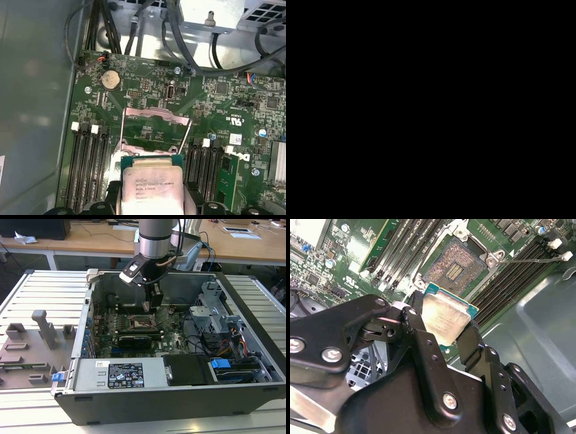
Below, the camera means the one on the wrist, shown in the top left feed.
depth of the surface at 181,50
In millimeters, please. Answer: about 189 mm
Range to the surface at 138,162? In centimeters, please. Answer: about 15.5 cm
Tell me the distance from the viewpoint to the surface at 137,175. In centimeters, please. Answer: about 15.1 cm
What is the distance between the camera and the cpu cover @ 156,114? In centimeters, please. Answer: about 23.4 cm
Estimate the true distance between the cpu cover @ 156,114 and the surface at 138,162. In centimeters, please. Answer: about 8.6 cm
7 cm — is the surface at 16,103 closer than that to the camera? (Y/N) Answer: N
